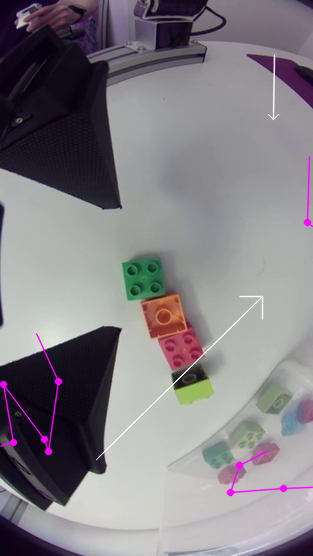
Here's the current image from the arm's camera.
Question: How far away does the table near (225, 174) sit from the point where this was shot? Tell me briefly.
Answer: Estimated at 184 mm.

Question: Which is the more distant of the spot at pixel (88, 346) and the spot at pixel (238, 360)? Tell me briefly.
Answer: The spot at pixel (238, 360) sits farther back.

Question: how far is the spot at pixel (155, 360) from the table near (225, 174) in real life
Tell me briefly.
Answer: Roughly 200 mm.

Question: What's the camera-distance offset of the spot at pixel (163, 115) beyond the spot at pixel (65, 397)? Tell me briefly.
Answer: 135 mm, approximately.

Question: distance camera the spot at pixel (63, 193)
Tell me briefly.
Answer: It's roughly 173 mm from the lens.

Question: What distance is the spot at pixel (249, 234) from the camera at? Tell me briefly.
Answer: It's 183 mm away.

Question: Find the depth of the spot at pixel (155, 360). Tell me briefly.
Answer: Looks like 175 mm.

